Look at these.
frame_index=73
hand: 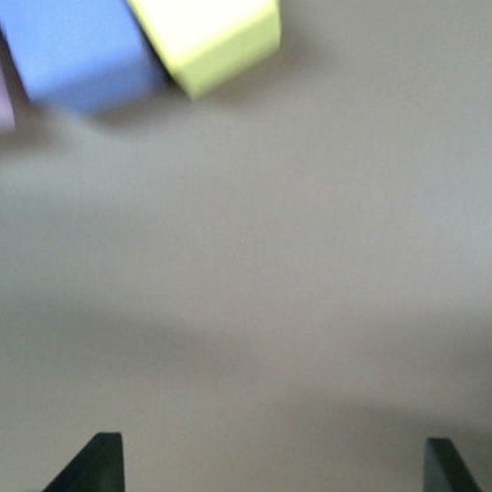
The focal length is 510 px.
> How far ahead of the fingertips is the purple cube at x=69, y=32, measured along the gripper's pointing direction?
10.1 cm.
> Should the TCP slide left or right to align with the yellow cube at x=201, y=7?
Left.
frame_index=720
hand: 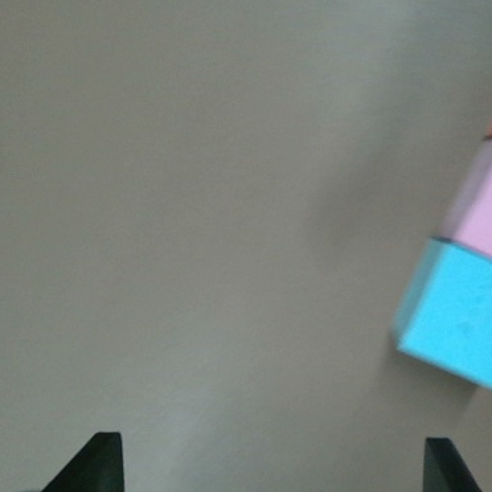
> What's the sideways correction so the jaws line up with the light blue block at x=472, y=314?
Right 9.5 cm.
